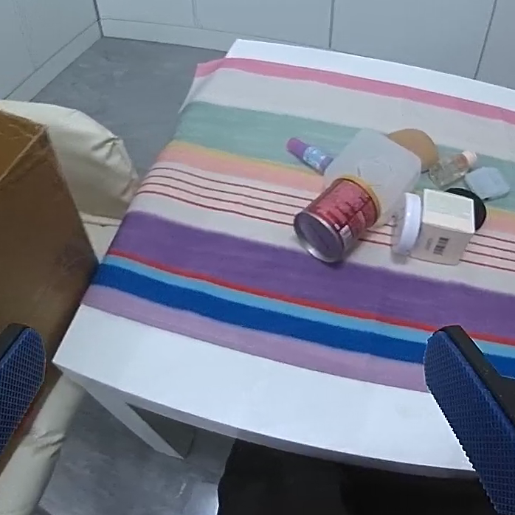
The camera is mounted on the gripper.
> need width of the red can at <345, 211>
52 millimeters
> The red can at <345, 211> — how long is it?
79 millimeters
